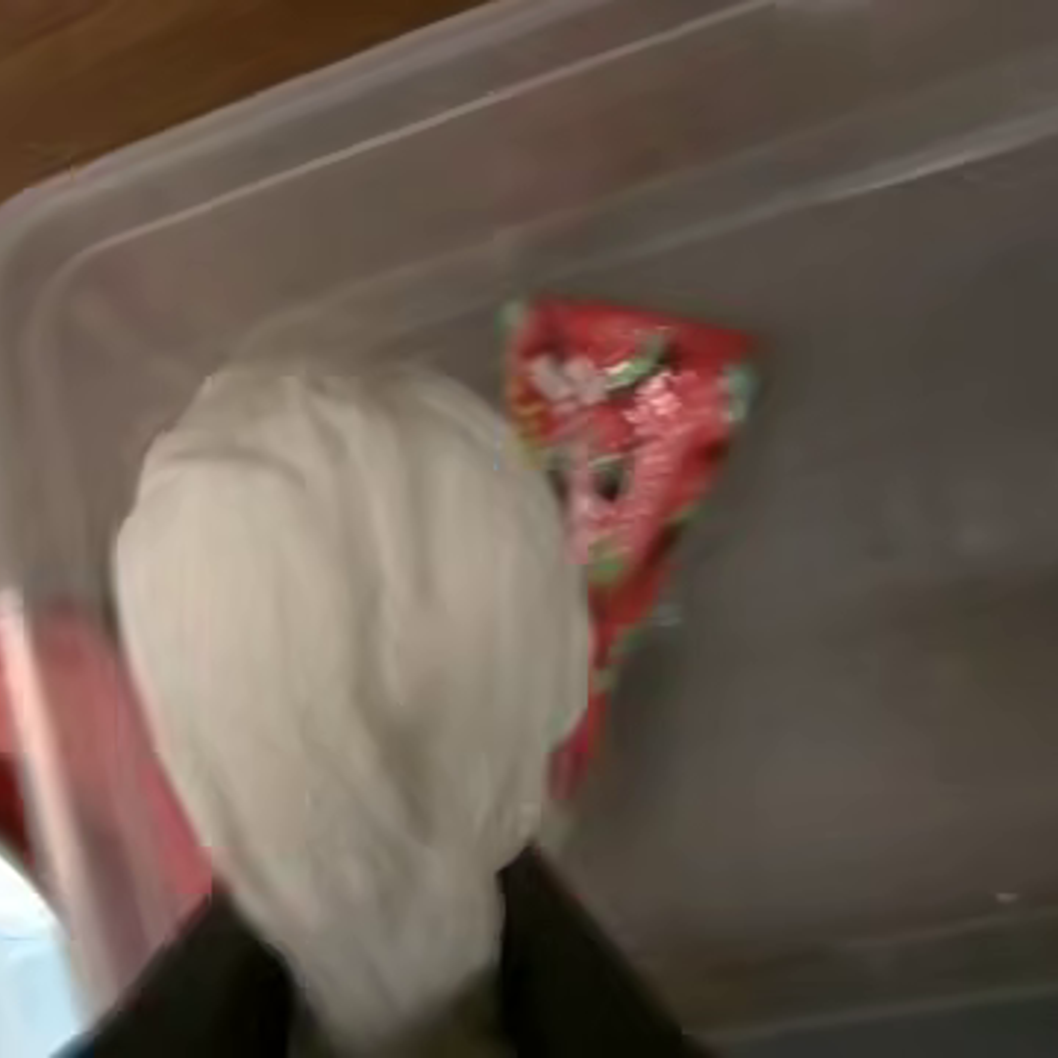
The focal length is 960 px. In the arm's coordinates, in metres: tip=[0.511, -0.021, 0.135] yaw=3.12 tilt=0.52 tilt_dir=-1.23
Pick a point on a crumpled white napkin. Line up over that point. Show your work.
Crumpled white napkin: pixel (345, 677)
Spot straight below the gripper: (388, 876)
Gap right in the image ≈ 0.000 m
Gap up in the image ≈ 0.021 m
Image right, in the arm's axes = (cos(yaw), sin(yaw)) = (cos(3.12), sin(3.12)) = (-1.000, 0.022)
Image up, in the arm's axes = (-sin(yaw), cos(yaw)) = (-0.022, -1.000)
Move = gap right · image right + gap up · image up = 0.000 · (-1.000, 0.022) + 0.021 · (-0.022, -1.000) = (0.000, -0.021) m
New position = tip + move = (0.511, -0.021) + (0.000, -0.021) = (0.511, -0.042) m
Length of the move = √(0.000² + (-0.021)²) = 0.021 m
Lined up to begin with (within 0.02 m)? 0.021 ≥ 0.02, so no
